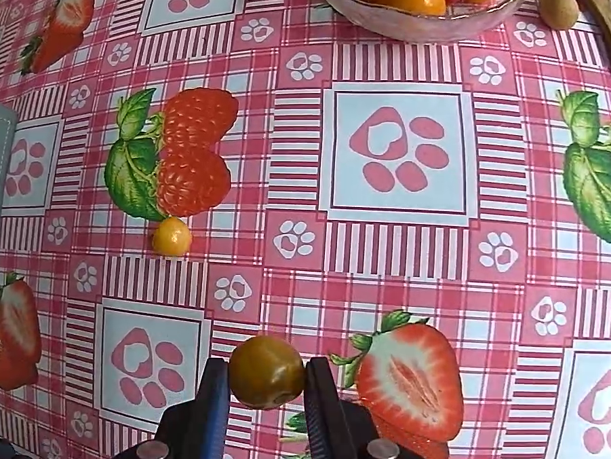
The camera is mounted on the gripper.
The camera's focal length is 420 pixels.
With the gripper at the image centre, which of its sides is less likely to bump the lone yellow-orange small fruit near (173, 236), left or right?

right

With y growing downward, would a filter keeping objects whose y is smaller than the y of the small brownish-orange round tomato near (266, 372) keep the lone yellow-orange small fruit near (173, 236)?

yes

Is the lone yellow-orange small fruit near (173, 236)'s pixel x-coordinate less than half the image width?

yes

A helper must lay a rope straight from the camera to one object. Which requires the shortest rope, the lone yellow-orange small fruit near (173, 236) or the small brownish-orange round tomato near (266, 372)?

the small brownish-orange round tomato

